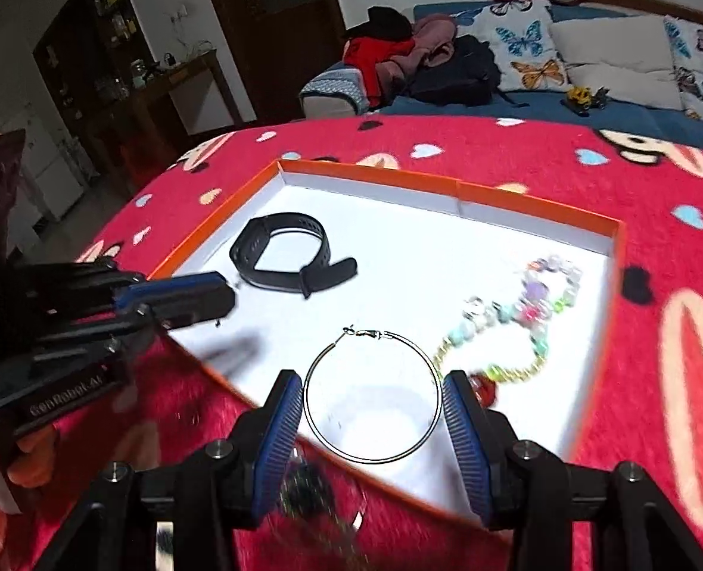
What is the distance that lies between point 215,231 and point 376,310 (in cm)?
17.0

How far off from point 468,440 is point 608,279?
157 millimetres

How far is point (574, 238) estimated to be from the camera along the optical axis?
0.683ft

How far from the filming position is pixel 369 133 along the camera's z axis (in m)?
0.405

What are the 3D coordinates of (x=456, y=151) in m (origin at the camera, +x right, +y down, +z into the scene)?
(0.100, -0.131, 0.329)

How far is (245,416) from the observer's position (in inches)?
3.77

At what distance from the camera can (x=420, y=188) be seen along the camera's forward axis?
26.4 cm

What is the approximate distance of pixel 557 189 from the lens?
254 mm

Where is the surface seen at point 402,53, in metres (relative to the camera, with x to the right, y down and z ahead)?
(0.186, -0.915, 1.219)

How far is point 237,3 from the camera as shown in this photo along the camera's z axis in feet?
5.947

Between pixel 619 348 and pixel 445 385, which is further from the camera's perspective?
pixel 619 348

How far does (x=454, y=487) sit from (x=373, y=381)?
71 mm

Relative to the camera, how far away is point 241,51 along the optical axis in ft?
6.636

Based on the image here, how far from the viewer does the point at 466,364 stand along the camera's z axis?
18.1 cm

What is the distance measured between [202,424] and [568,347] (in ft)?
0.707

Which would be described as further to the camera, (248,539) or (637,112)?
(637,112)

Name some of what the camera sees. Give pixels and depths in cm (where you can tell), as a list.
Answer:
- black watch band [289, 250]
- orange-rimmed white tray [542, 206]: 21.1 cm
- large thin hoop earring [373, 396]

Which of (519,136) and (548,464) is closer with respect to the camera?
(548,464)
